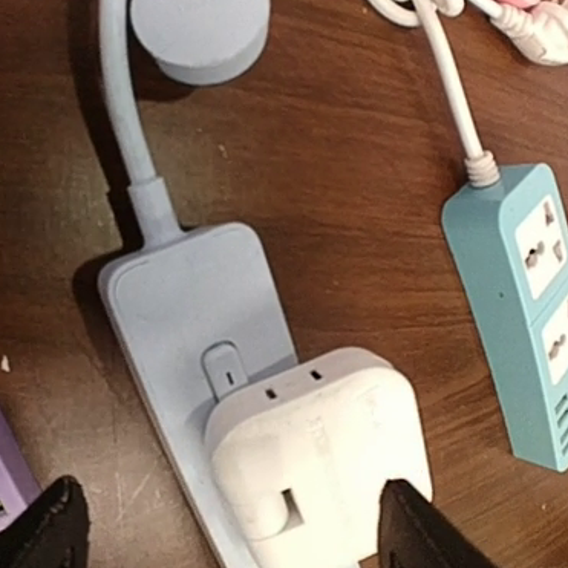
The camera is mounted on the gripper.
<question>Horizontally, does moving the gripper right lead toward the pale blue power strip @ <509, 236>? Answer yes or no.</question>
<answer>yes</answer>
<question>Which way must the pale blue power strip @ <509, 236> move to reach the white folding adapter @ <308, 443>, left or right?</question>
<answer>left</answer>
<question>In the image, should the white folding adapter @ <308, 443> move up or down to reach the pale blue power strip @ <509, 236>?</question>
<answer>up</answer>
